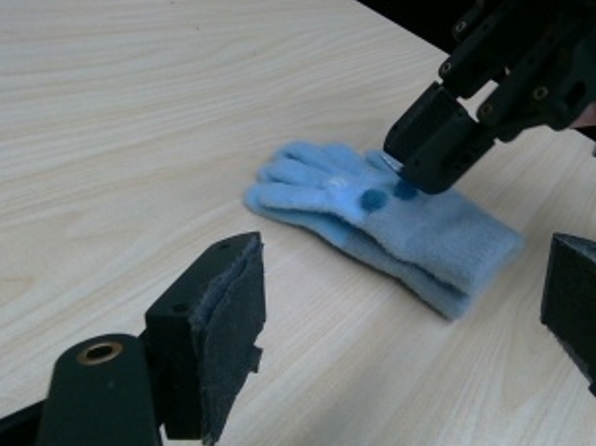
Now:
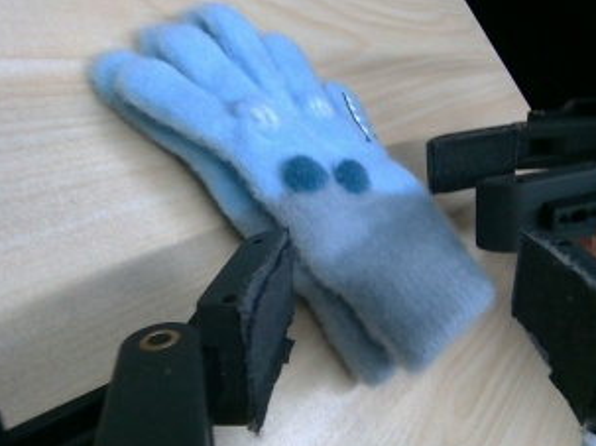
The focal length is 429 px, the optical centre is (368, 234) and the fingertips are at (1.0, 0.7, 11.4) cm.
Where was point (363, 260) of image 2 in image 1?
[422, 238]
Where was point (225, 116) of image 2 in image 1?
[318, 191]
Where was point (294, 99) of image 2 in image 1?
[351, 173]
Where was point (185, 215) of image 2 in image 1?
[315, 254]
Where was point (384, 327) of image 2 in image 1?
[445, 271]
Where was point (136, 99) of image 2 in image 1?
[272, 203]
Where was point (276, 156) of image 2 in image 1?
[353, 197]
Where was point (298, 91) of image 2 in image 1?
[352, 168]
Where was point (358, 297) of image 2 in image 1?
[424, 259]
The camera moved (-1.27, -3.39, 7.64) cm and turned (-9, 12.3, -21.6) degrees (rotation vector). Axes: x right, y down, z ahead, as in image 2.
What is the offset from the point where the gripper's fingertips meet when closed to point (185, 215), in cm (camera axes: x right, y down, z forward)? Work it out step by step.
In image 1: (315, 254)
Lens distortion: small
Without the rotation = (315, 254) rotated by (9, -12.3, 21.6) degrees = (228, 147)
Parallax in y = 147 − 215 = -68 px
Pixels from centre = 147 − 234 = -87 px
Depth = (focal length × move down − pixels from centre × move ahead) / parallax = (429 × (-3.39) − (-87) × 7.64) / (-68) = (-1454.31 − (-664.68)) / (-68) = -789.63 / (-68) = 11.6 cm
Right of the camera = (x − centre x) × depth / focal length = (185 − 368) × 11.6 / 429 = -4.9 cm
Down from the camera = (y − centre y) × depth / focal length = (215 − 234) × 11.6 / 429 = -0.5 cm
From the fingertips = (right, down, depth) − fingertips = (-4.9, -0.5, 11.6) − (1.0, 0.7, 11.4) = (-5.9, -1.2, 0.2) cm
Is that point where the fingertips would close? no
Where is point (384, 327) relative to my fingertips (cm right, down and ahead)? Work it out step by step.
In image 1: (445, 271)
Lens distortion: small
Without the rotation = (445, 271) rotated by (9, -12.3, 21.6) degrees = (348, 213)
Parallax in y = 213 − 327 = -114 px
Pixels from centre = 213 − 234 = -21 px
Depth = (focal length × move down − pixels from centre × move ahead) / parallax = (429 × (-3.39) − (-21) × 7.64) / (-114) = (-1454.31 − (-160.44)) / (-114) = -1293.87 / (-114) = 11.3 cm
Right of the camera = (x − centre x) × depth / focal length = (384 − 368) × 11.3 / 429 = 0.4 cm
Down from the camera = (y − centre y) × depth / focal length = (327 − 234) × 11.3 / 429 = 2.4 cm
From the fingertips = (right, down, depth) − fingertips = (0.4, 2.4, 11.3) − (1.0, 0.7, 11.4) = (-0.6, 1.7, -0.1) cm
Is that point where the fingertips would close? maybe
